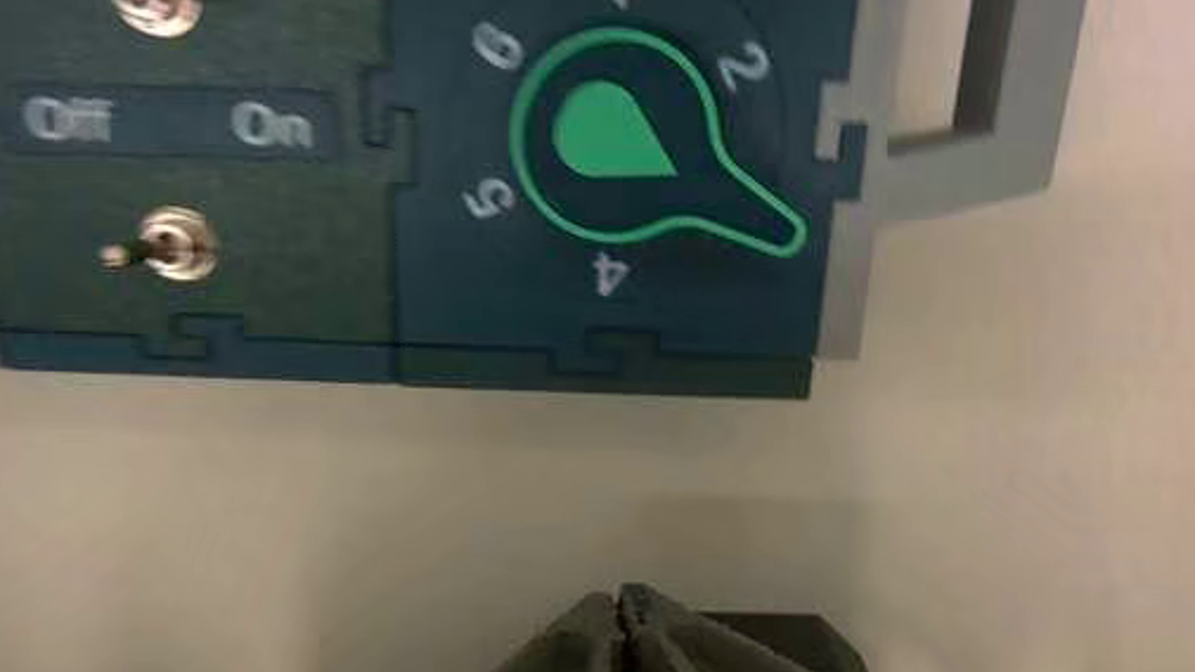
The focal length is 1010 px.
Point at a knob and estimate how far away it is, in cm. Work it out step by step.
Pixel: (621, 138)
Edges: (655, 237), (668, 41)
Span in pixels = √((668 − 655)² + (237 − 41)²) = 196 px
Actual span ≈ 3.8 cm
Depth = focal length × actual span ÷ span in pixels = 1010 × 3.8 ÷ 196 = 19.6 cm
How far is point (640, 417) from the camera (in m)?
0.334
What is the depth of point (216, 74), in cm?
22.0
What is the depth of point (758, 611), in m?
0.255
